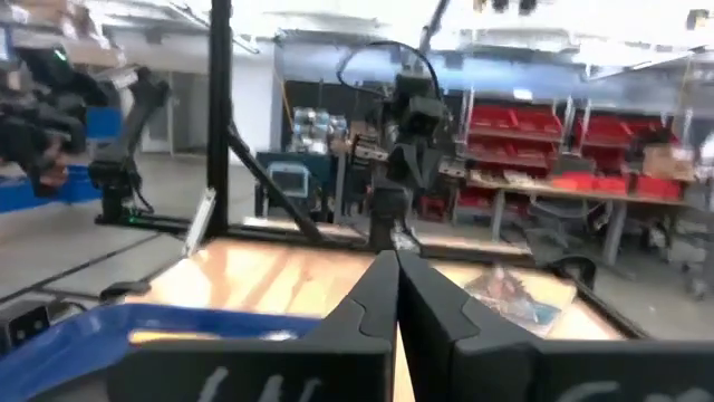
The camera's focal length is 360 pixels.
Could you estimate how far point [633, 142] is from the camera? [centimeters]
Point [633, 142] sits about 375 centimeters away.

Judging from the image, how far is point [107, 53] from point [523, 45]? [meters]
Roughly 4.83 meters in a straight line.

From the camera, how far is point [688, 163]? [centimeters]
Somewhere near 319 centimeters.

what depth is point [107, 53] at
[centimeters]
I'd say 401 centimeters.

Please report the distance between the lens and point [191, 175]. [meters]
It's 4.54 meters away.

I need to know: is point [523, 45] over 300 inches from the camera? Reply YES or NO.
NO

